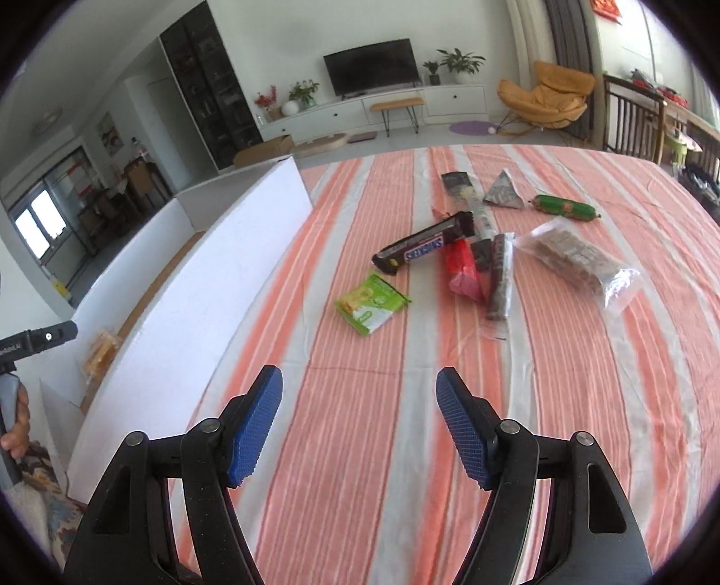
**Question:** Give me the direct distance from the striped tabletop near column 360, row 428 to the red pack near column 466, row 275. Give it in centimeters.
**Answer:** about 16.0 cm

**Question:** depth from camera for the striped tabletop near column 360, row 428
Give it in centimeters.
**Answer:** about 19.1 cm

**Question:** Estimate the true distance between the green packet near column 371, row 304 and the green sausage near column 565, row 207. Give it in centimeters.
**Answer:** about 29.1 cm

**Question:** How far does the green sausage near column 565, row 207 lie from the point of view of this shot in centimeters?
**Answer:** about 27.6 cm

